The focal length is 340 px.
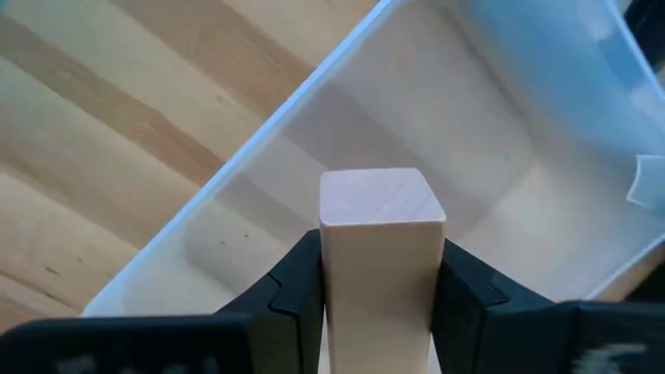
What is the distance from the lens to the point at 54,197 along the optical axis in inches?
6.04

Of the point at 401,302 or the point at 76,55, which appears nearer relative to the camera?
the point at 401,302

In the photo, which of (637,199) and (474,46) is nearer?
(637,199)

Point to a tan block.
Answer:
(379, 244)

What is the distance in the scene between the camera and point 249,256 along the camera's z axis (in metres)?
0.18

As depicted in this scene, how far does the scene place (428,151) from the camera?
0.17m

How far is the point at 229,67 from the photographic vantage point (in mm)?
148

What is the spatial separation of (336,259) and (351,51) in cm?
10.6

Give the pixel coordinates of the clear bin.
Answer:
(499,135)

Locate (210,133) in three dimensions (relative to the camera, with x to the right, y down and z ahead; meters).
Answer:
(-0.060, -0.025, 0.155)

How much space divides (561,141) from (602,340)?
0.535 feet

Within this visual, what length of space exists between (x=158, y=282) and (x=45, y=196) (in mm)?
64

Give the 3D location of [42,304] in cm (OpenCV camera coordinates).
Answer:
(-14.9, 5.9, 16.7)

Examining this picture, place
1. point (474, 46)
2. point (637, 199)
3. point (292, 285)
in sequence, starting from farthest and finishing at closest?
1. point (474, 46)
2. point (637, 199)
3. point (292, 285)

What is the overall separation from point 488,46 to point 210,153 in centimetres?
13.9

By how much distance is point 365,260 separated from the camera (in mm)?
79

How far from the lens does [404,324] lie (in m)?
0.09

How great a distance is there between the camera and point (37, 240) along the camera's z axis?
0.517 ft

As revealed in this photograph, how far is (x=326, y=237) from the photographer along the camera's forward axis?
0.08 meters
